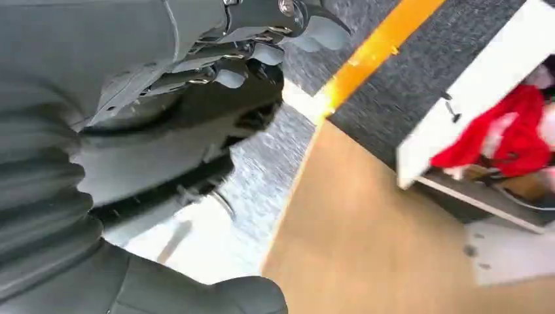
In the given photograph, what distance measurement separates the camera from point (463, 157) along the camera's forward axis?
57.1 centimetres

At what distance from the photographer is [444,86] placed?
0.642m

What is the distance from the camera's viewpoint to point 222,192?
140.1 centimetres

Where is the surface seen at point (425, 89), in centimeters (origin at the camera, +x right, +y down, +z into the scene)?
(33.4, -17.1, 66.2)

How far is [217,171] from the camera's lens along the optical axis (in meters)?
0.460

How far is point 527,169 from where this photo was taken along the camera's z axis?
1.842 feet

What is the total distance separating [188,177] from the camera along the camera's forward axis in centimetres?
42.1

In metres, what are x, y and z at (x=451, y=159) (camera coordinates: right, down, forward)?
(0.349, -0.005, 0.583)

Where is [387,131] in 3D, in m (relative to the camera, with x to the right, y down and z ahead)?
(0.287, -0.084, 0.775)

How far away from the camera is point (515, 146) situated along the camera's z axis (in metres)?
0.540

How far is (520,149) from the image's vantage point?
0.540m

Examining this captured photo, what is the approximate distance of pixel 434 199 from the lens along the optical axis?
0.875 metres

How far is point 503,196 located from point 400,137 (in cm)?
29.6
